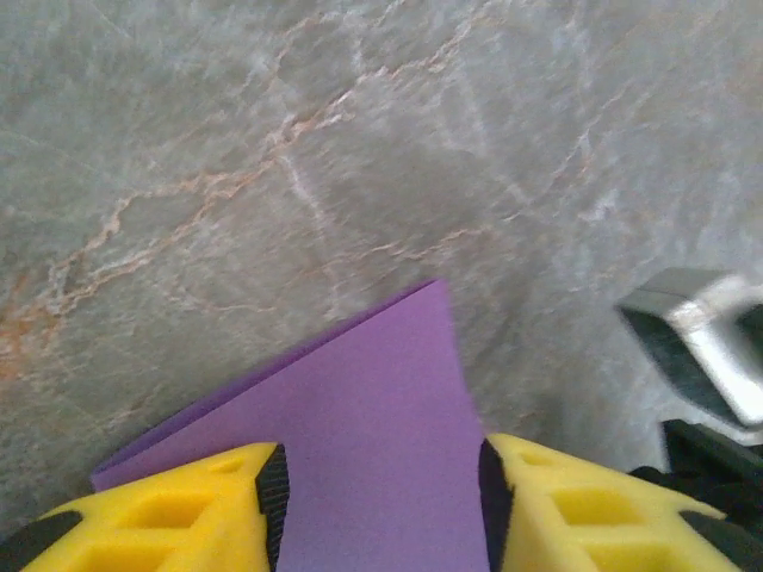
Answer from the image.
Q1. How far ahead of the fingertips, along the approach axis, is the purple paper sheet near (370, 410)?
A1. 2.7 cm

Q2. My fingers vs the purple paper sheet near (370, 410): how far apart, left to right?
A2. 0.3 cm to the left

